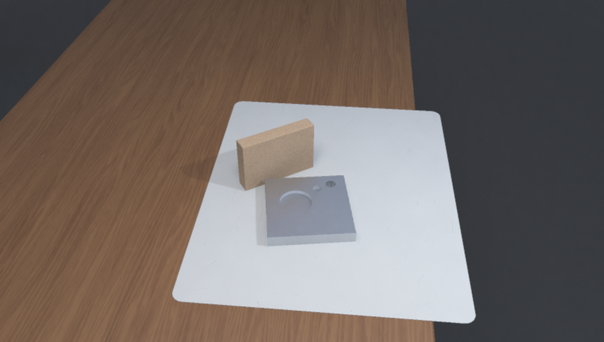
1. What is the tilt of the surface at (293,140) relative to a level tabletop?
90 deg.
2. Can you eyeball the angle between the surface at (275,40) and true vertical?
90 deg.
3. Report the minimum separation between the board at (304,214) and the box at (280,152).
0.5 centimetres.
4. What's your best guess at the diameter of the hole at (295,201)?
4.6 centimetres.
